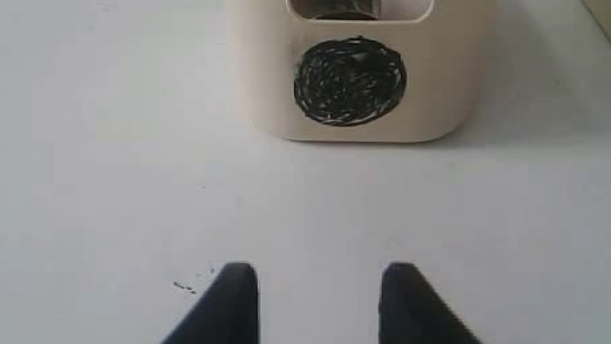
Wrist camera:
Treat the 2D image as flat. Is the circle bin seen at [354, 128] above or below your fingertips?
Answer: Above.
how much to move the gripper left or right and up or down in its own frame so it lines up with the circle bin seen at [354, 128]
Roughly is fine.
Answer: 1 in right, 3 in down.
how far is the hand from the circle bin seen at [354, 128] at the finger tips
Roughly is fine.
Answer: 11 in.
